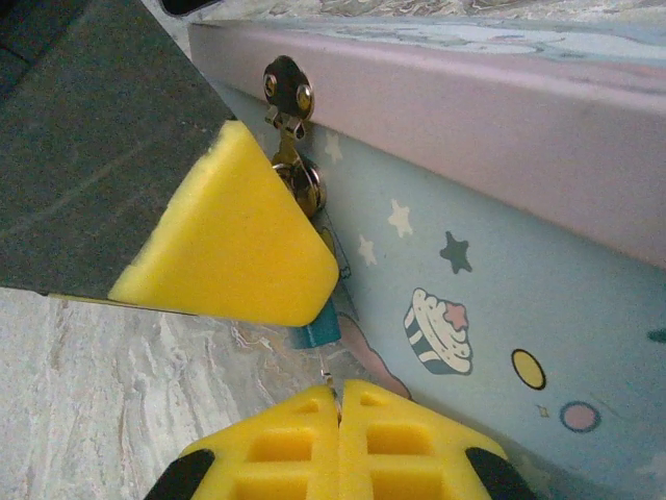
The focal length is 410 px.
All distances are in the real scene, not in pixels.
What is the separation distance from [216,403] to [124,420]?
0.187ft

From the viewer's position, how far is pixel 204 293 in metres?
0.07

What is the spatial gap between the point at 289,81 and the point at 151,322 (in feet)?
0.69

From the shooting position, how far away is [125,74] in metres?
0.06

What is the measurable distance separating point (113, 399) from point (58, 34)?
21.0 centimetres

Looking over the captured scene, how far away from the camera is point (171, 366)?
0.22m

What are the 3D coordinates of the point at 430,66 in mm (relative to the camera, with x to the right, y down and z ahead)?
(13, -25, 55)

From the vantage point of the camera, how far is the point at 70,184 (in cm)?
6.1

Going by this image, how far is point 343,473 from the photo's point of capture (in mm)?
58

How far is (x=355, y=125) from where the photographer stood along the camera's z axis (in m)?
0.07

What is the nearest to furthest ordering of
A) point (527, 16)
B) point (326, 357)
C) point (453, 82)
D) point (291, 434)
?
point (453, 82) < point (291, 434) < point (326, 357) < point (527, 16)

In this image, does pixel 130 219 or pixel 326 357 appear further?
pixel 326 357

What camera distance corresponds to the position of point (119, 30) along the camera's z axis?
65 mm

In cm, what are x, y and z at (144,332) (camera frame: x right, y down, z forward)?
(-11.5, 5.0, 24.4)

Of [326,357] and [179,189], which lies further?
[326,357]

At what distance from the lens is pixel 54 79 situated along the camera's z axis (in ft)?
0.20
